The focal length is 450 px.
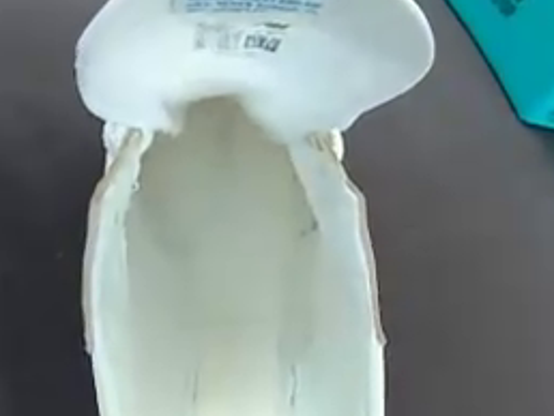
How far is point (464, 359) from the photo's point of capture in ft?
0.741

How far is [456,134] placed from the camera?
309 mm

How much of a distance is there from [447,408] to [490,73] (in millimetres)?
291

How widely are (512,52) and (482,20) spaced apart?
0.051 meters

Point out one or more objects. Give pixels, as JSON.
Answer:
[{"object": "shoe", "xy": [239, 309]}]

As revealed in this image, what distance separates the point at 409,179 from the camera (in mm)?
277

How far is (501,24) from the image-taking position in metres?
0.343

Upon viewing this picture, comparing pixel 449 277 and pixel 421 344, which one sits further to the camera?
pixel 449 277

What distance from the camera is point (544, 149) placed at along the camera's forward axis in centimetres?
33.0

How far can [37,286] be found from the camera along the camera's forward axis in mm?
202

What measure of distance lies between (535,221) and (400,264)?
0.416ft

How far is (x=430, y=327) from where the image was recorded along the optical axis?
23.1 cm

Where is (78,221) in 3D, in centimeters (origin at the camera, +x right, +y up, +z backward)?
(-10.3, -0.3, -22.3)

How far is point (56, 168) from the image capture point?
0.237 m

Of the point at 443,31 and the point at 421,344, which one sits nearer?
the point at 421,344

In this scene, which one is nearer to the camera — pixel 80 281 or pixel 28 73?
pixel 80 281

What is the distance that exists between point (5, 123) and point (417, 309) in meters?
0.270

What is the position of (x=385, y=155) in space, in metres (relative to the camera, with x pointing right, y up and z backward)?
(0.068, 0.036, -0.282)
